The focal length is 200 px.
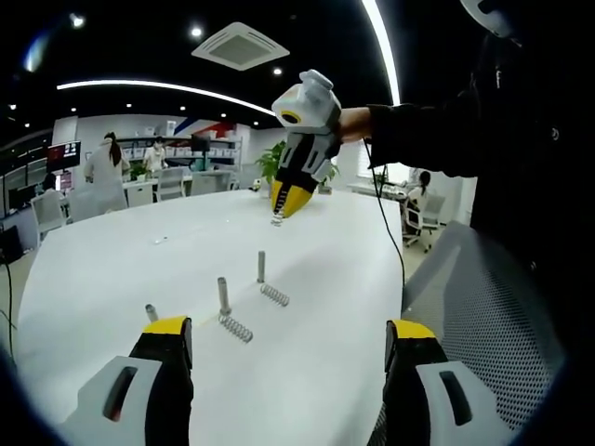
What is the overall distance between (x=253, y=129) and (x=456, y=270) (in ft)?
25.276

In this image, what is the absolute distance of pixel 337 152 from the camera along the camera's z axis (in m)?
0.248

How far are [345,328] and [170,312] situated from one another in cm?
25.4

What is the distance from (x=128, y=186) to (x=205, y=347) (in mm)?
2996

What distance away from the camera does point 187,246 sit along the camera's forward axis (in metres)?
0.450

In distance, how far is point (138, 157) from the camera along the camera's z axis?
3626 mm

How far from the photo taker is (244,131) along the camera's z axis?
20.912ft

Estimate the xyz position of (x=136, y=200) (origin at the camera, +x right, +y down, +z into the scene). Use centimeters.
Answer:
(-216.0, -42.7, 205.5)

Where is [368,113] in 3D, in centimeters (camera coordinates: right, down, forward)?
(12.0, -18.6, 25.5)

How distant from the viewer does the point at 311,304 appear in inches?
11.68

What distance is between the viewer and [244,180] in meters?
2.762

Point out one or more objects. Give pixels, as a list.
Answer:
- grey mesh chair (482,316)

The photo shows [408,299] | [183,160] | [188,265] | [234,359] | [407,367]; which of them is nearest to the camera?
[407,367]

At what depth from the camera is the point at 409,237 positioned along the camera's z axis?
9.982 feet

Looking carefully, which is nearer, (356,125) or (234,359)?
(234,359)

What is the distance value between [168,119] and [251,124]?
3088mm

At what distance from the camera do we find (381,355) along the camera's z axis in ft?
0.636

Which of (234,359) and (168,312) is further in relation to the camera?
(168,312)
